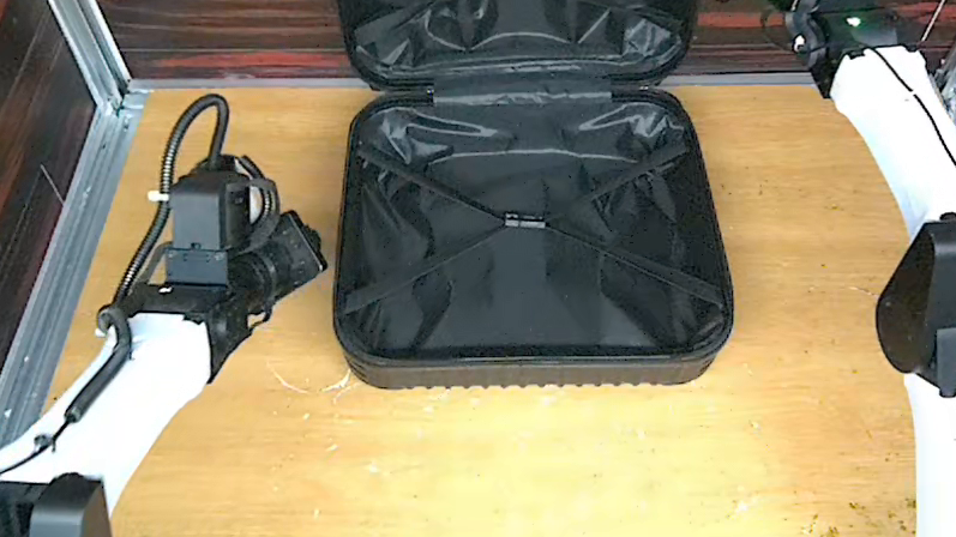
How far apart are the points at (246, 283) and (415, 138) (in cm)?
40.3
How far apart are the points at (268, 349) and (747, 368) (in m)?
0.52
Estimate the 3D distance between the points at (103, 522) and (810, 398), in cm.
72.4
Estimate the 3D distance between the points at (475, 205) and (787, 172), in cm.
42.5
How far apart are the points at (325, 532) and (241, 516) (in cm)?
8.6
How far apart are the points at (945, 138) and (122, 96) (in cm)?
104.5
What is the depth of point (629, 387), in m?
0.92
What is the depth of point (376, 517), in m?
0.86
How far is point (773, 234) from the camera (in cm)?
107.6
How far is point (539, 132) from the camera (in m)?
1.13
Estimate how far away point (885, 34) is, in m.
0.74
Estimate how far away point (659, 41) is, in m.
1.09
